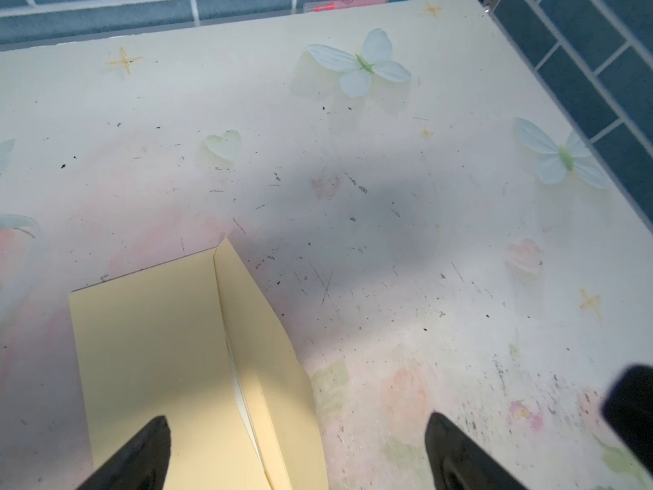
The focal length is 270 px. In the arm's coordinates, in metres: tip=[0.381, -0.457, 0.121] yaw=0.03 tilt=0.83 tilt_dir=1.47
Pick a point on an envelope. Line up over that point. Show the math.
Envelope: at (168, 360)
Going straight down, the gripper lands at: (271, 401)
Gap right in the picture ≈ -0.074 m
Gap up in the picture ≈ 0.026 m
Picture right, in the arm's axes = (cos(yaw), sin(yaw)) = (cos(0.03), sin(0.03)) = (1.000, 0.030)
Picture up, in the arm's axes = (-sin(yaw), cos(yaw)) = (-0.030, 1.000)
Move = gap right * picture right + gap up * picture up = -0.074 * (1.000, 0.030) + 0.026 * (-0.030, 1.000) = (-0.075, 0.024) m
Goal = tip + move = (0.381, -0.457) + (-0.075, 0.024) = (0.306, -0.433) m
Length of the move = sqrt((-0.075)^2 + 0.024^2) = 0.079 m
Already lined up (within 0.02 m)? 0.079 >= 0.02, so no
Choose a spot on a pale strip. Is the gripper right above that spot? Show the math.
Pale strip: at (243, 408)
Going straight down, the gripper lands at: (271, 401)
Gap right in the picture ≈ -0.019 m
Gap up in the picture ≈ -0.004 m
Picture right, in the arm's axes = (cos(yaw), sin(yaw)) = (cos(0.03), sin(0.03)) = (1.000, 0.030)
Picture up, in the arm's axes = (-sin(yaw), cos(yaw)) = (-0.030, 1.000)
Move = gap right * picture right + gap up * picture up = -0.019 * (1.000, 0.030) + (-0.004) * (-0.030, 1.000) = (-0.019, -0.005) m
Goal = tip + move = (0.381, -0.457) + (-0.019, -0.005) = (0.362, -0.462) m
Length of the move = sqrt((-0.019)^2 + (-0.005)^2) = 0.01965 m
Lined up (within 0.02 m)? 0.01965 < 0.02, so yes
